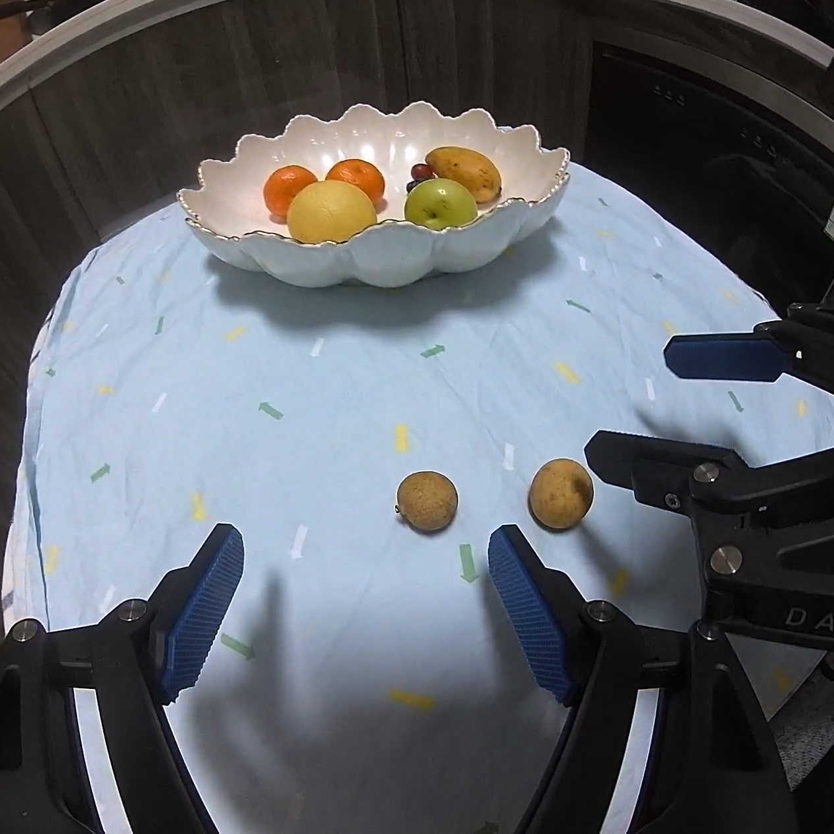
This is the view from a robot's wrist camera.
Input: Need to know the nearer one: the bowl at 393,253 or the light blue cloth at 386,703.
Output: The light blue cloth
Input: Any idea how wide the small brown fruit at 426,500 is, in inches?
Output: About 0.9 in
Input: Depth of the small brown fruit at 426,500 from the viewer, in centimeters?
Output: About 14.3 cm
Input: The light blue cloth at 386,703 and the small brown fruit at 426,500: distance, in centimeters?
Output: About 7.5 cm
